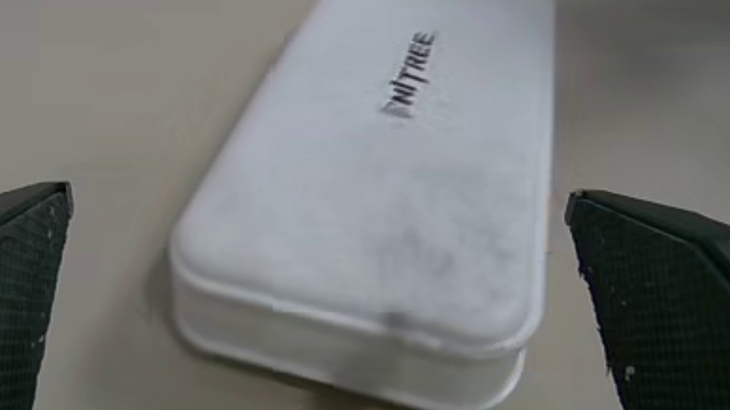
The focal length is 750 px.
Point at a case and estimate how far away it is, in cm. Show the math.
Pixel: (386, 170)
Edges: (233, 129), (546, 214)
Size in the image = sqrt((546 - 233)^2 + (214 - 129)^2) = 324 px
True size ≈ 8.2 cm
Distance from the camera = focal length * true size / size in the image = 750 * 8.2 / 324 = 19.0 cm
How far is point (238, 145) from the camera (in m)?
0.20
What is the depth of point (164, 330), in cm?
18.4
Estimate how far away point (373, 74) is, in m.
0.22
